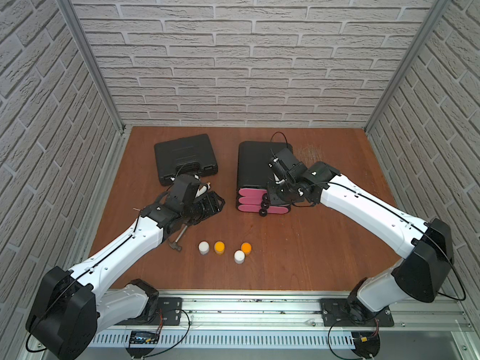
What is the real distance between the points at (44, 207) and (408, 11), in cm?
130.4
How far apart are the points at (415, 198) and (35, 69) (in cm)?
130.4
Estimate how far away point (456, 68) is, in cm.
78.0
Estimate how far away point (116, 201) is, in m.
0.992
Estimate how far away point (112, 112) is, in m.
1.167
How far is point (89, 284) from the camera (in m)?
0.423
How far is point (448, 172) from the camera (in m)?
0.805
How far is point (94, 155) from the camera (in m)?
1.050
